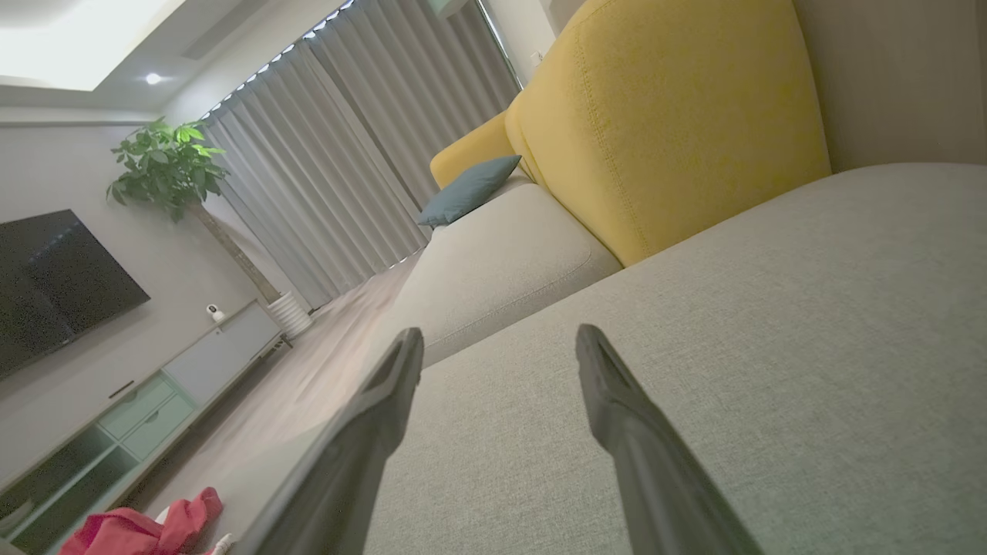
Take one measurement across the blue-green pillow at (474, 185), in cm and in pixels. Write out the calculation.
True size ~ 49.5 cm
Opposite edges: (428, 224), (510, 156)
Apparent size = sqrt((510 - 428)**2 + (224 - 156)**2) = 107 px
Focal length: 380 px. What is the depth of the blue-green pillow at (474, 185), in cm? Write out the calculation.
Depth = focal length * true size / apparent size = 380 * 49.5 / 107 = 175.8 cm
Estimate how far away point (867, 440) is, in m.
0.177
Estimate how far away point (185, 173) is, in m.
2.904
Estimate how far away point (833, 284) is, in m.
0.266
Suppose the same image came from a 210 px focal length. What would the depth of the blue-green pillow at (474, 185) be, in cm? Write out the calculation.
Depth = focal length * true size / apparent size = 210 * 49.5 / 107 = 97.1 cm
